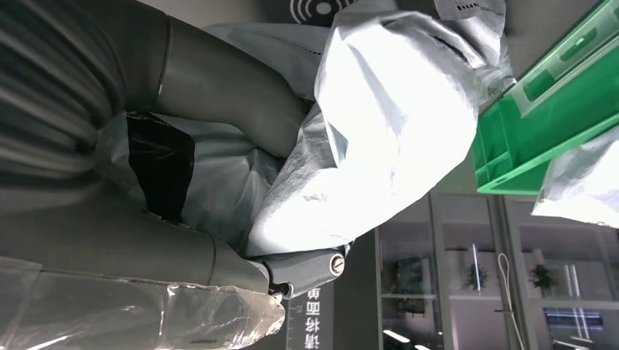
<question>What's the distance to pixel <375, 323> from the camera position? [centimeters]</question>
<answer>Close to 36.4 cm.</answer>
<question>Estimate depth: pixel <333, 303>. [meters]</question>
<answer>Close to 0.368 m.</answer>
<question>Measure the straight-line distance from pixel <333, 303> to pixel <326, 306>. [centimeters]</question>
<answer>I'd say 0.8 cm.</answer>
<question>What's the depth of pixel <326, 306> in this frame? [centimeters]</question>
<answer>36.6 cm, roughly.</answer>
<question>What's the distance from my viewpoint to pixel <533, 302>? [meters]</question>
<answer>Somewhere near 3.065 m.</answer>
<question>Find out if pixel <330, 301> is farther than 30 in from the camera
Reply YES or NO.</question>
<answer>NO.</answer>
